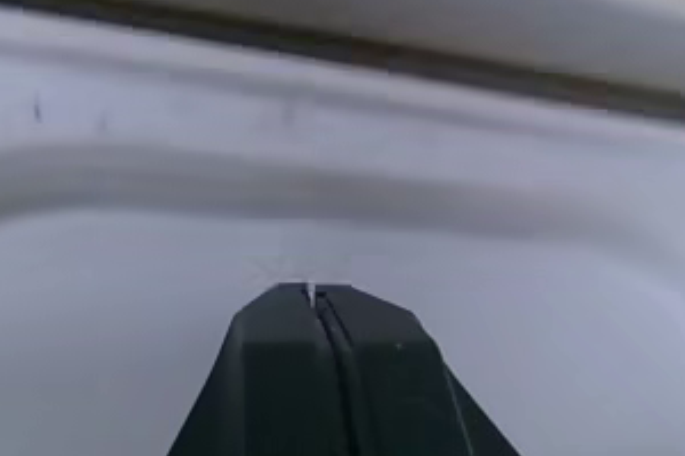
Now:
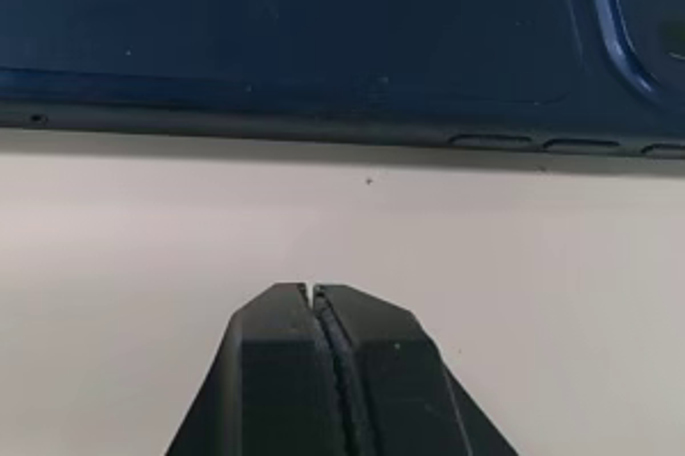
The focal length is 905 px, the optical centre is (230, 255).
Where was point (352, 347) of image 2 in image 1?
on the gripper
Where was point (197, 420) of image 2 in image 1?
on the gripper
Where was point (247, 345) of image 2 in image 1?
on the gripper
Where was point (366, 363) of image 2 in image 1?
on the gripper
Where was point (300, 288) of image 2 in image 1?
on the gripper
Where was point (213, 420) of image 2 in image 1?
on the gripper
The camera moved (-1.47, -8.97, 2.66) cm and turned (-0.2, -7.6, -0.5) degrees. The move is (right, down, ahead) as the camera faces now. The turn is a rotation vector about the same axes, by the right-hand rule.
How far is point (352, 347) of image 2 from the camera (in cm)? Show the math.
Match in image 1: it moves with the camera, so can't triangulate
Estimated depth ~ 7.4 cm
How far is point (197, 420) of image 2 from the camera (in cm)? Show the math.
Match in image 1: it moves with the camera, so can't triangulate
Estimated depth ~ 7.2 cm
